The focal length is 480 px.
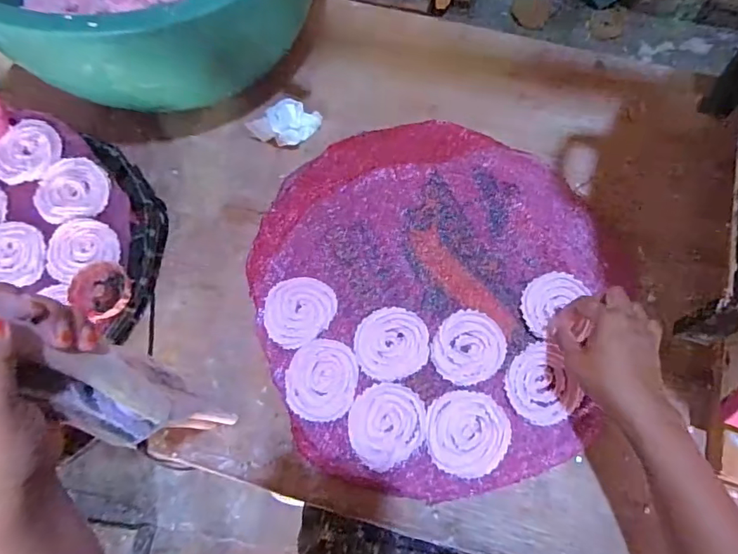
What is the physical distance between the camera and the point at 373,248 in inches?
21.84

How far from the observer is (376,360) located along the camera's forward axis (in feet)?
1.651

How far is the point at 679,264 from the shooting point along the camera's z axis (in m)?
0.503

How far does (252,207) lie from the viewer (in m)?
0.603

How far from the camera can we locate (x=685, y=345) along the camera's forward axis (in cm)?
48.7

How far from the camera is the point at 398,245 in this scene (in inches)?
21.75

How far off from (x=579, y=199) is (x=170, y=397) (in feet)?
1.540

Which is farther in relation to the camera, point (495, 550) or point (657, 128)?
point (657, 128)

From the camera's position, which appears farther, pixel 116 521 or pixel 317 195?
pixel 116 521

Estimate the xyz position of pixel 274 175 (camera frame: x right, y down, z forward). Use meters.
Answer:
(-0.115, -0.125, 0.612)

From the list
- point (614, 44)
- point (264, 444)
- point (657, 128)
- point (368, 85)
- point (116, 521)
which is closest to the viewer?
point (264, 444)

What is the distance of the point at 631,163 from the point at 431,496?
1.457 ft

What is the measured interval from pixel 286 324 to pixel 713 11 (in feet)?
2.600

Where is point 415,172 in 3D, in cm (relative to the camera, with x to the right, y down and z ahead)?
(5.8, -12.6, 58.1)

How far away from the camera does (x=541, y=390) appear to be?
0.473m

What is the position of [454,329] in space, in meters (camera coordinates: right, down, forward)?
(0.093, 0.056, 0.507)

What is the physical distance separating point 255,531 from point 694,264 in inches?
49.66

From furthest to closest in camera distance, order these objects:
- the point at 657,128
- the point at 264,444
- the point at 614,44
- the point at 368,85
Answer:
the point at 614,44, the point at 368,85, the point at 657,128, the point at 264,444

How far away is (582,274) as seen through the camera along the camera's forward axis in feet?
1.702

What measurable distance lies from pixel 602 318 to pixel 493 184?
0.220 m

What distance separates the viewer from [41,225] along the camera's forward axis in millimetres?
562

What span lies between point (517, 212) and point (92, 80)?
48.0cm
